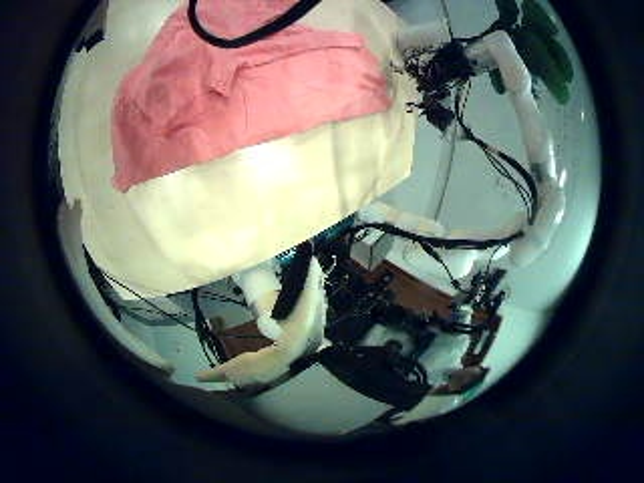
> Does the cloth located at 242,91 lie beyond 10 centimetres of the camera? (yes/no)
yes
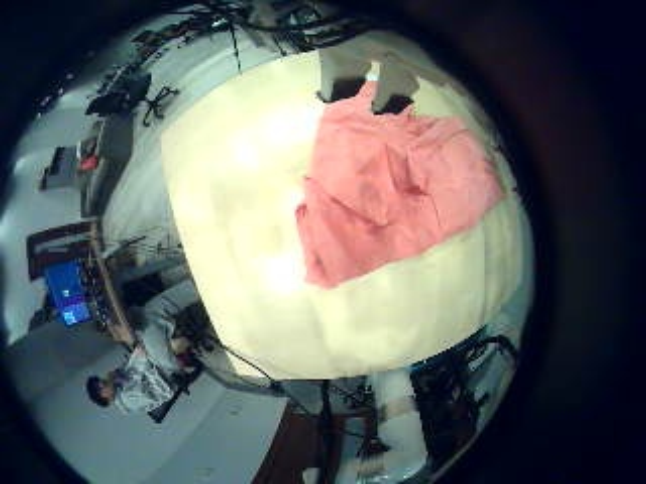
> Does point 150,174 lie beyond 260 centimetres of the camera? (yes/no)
no
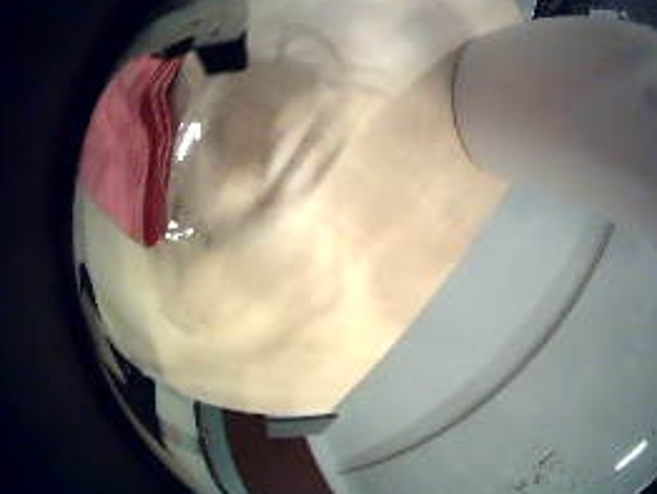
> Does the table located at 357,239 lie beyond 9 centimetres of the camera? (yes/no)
yes
